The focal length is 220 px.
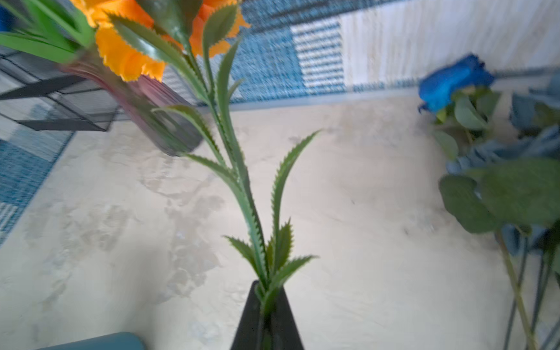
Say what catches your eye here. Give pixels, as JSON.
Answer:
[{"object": "orange flower", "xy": [120, 47]}]

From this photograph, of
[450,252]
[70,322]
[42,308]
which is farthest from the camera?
[42,308]

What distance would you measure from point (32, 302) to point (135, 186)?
0.278 m

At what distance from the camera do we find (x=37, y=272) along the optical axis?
0.427 m

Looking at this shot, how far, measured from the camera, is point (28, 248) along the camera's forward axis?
474mm

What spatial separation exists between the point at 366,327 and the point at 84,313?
439 mm

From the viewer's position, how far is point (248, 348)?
61 mm

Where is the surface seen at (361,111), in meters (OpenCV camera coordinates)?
(0.125, -0.091, 0.343)

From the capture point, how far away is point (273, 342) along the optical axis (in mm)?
66

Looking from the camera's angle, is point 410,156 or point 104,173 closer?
point 410,156

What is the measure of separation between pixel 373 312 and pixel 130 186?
48.0 cm

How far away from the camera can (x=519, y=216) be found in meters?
0.143

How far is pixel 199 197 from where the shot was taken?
1.226ft

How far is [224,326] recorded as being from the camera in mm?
272

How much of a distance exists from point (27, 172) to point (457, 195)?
99.3 cm

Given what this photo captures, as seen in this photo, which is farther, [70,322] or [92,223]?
[92,223]

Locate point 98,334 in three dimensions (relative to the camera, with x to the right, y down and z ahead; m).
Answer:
(-0.282, 0.231, 0.322)

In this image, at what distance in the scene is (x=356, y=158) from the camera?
0.313 m
